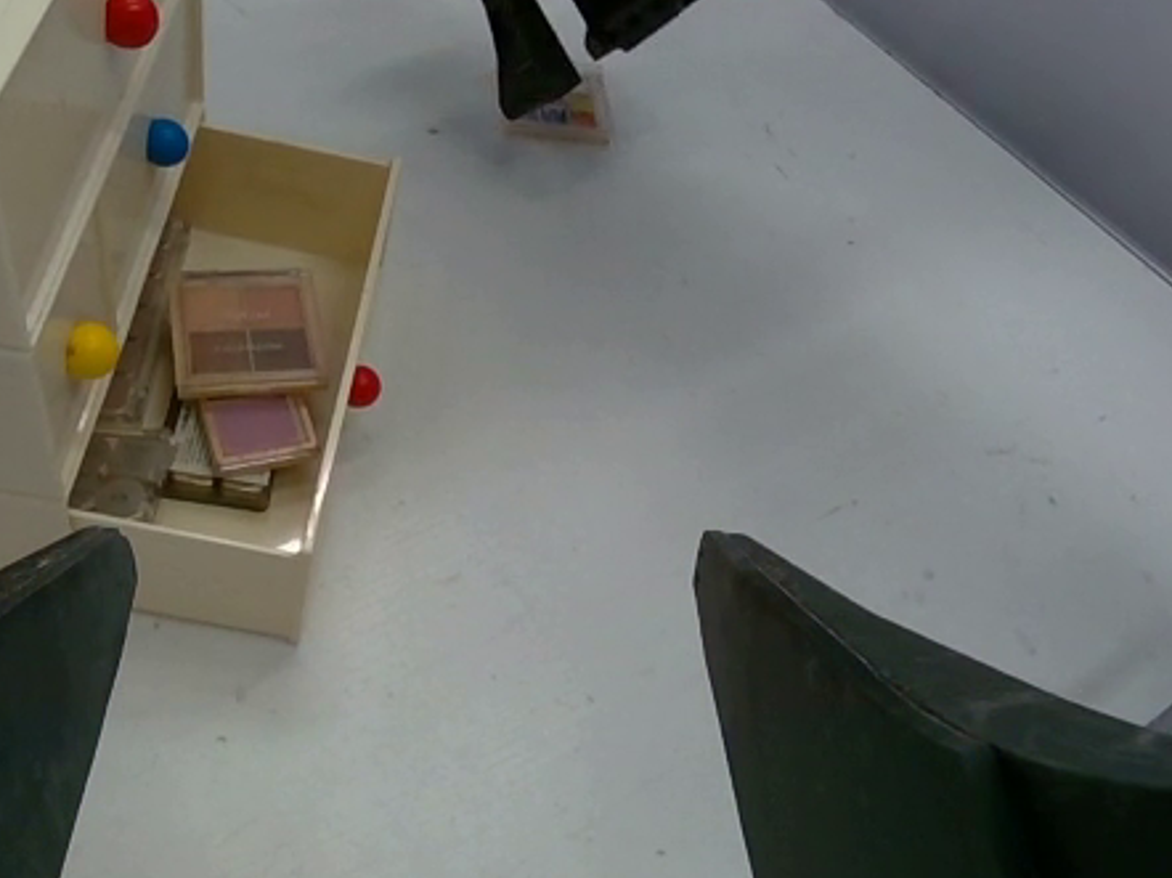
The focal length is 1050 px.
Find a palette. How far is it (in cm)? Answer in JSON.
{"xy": [245, 327], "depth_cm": 47.6}
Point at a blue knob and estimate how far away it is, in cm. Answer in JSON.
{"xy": [168, 141], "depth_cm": 41.4}
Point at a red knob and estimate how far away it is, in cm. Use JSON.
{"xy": [133, 17], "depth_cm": 32.9}
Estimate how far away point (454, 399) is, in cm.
51.9
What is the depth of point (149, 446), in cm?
44.5
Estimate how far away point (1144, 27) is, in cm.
69.3
